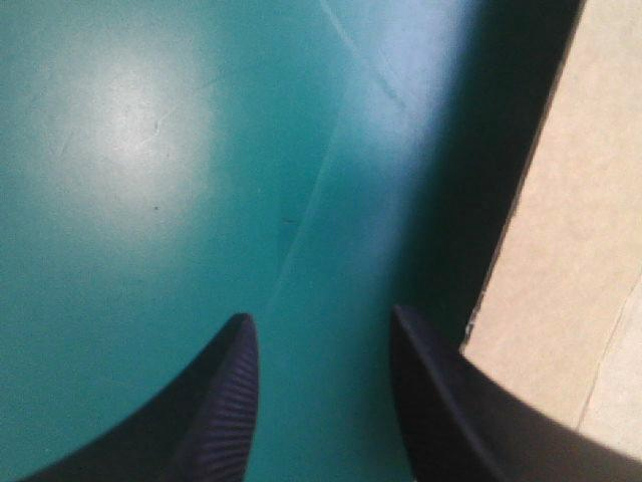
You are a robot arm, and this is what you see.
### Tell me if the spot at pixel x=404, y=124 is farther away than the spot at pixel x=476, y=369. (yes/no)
yes

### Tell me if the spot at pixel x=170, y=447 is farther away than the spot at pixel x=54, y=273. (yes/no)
no

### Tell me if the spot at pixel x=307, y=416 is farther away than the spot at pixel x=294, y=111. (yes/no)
yes

